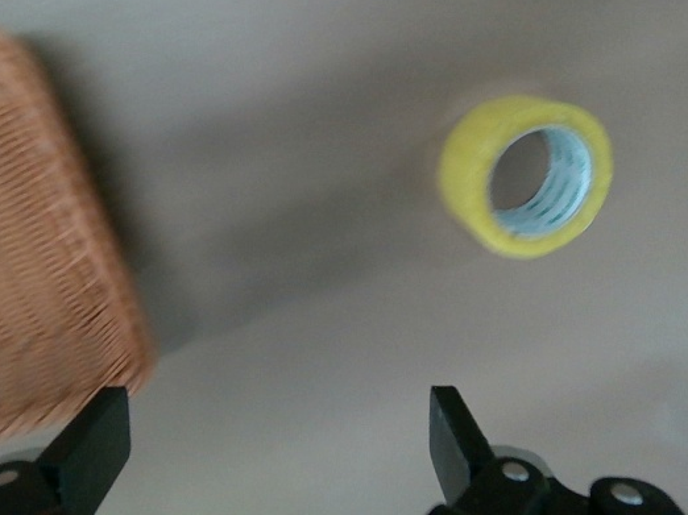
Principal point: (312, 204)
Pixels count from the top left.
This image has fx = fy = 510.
Estimate where the tape is relative to the camera in 3D, returning x, y, z in m with axes x right, y up, z backward.

(0.152, -0.019, -0.358)

